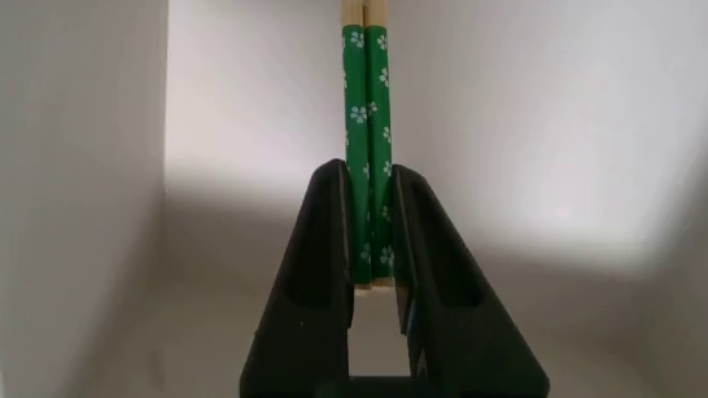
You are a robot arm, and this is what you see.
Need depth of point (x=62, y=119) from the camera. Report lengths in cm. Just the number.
13.3
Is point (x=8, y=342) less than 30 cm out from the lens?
yes
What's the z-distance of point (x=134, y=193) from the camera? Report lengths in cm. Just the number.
20.3
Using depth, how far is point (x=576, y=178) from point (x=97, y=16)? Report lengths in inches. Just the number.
9.6
